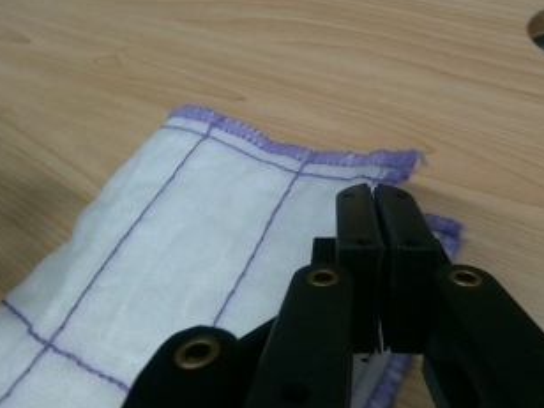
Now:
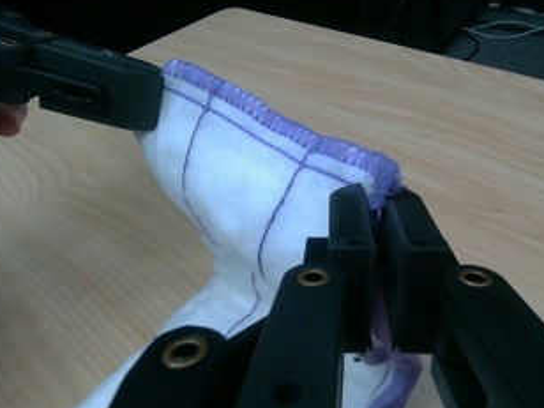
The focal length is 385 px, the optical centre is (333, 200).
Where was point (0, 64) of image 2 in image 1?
moved
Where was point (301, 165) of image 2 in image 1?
moved
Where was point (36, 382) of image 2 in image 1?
out of view
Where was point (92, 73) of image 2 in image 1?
moved
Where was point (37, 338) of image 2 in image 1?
out of view
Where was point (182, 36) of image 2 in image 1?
out of view
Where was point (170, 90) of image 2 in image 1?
moved
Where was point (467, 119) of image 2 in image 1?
[374, 11]
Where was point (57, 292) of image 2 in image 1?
out of view
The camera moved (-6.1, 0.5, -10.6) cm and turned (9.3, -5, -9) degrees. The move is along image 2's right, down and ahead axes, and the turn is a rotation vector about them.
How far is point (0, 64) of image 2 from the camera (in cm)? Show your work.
In image 1: it moved, so can't triangulate
Depth by eye: about 12.3 cm
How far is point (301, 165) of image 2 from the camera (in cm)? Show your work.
In image 1: it moved, so can't triangulate
Depth by eye: about 11.9 cm
